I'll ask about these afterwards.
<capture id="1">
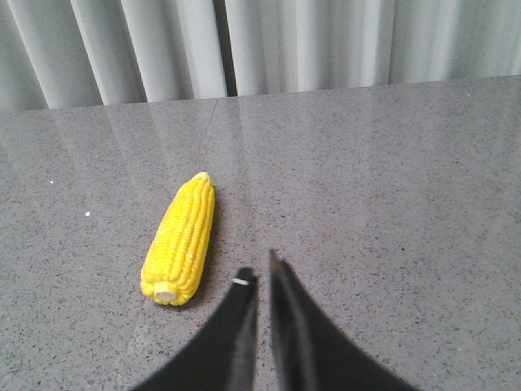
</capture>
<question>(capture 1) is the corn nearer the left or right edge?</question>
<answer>left</answer>
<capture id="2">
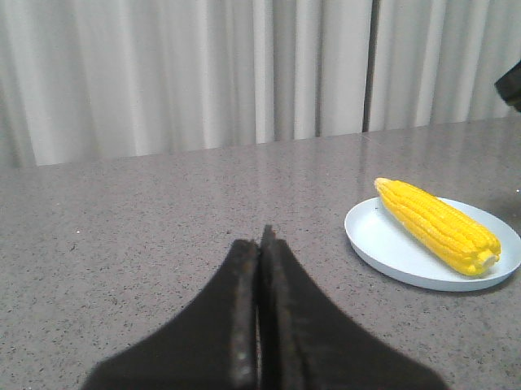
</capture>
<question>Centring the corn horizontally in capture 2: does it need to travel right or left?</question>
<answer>left</answer>
